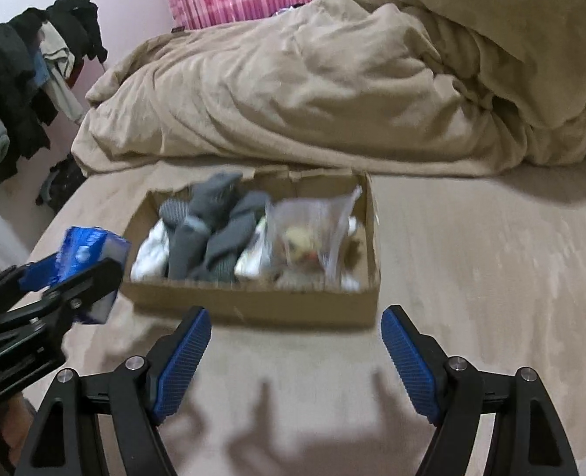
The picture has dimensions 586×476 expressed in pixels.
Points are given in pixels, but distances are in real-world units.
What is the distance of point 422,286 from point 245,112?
0.319 metres

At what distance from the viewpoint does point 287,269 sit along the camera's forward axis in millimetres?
199

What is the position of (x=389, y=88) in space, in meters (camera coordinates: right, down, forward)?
(0.110, -0.171, 0.261)

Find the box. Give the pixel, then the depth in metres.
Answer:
(255, 299), 0.185 metres

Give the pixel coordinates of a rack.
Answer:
(7,79)

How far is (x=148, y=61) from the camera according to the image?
52.0cm

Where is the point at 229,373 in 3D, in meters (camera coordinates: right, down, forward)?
(-0.053, 0.114, 0.202)

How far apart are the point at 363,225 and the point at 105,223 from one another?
1.355 ft

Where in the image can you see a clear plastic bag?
[312,229]

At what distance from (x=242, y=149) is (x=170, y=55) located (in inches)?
14.18

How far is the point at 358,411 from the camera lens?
0.166 m

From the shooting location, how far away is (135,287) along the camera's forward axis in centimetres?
20.9

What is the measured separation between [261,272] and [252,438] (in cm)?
13.4

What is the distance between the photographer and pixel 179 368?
8.1 cm

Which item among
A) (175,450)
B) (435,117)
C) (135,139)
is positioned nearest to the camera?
(175,450)

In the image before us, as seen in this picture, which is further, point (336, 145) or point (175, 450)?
point (336, 145)

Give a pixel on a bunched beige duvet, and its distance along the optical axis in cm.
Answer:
(344, 79), 27.4 cm

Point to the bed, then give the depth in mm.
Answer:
[496, 277], 209 mm

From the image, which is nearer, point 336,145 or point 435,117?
point 435,117

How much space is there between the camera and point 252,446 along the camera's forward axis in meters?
0.159

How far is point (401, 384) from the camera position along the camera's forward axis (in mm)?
173

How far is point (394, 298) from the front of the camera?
22.3cm
